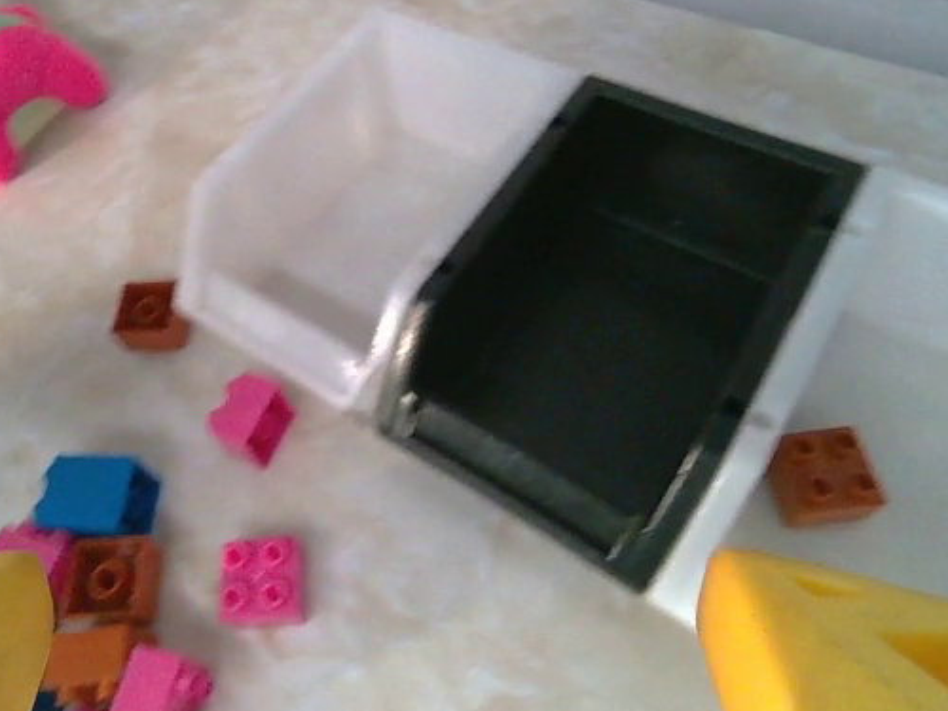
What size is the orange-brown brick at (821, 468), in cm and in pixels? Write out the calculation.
Real size ≈ 3.4 cm
Endpoints: (816, 431), (830, 523)
Size in pixels = √((830 - 816)² + (523 - 431)²) = 93 px
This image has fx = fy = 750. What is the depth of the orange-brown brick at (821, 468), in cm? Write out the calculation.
Distance = focal length × real size / size in pixels = 750 × 3.4 / 93 = 27.4 cm
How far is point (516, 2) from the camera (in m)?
0.49
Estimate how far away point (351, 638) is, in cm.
29.8
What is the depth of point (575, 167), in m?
0.34
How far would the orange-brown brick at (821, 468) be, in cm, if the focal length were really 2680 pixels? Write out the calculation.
Distance = focal length × real size / size in pixels = 2680 × 3.4 / 93 = 98.0 cm
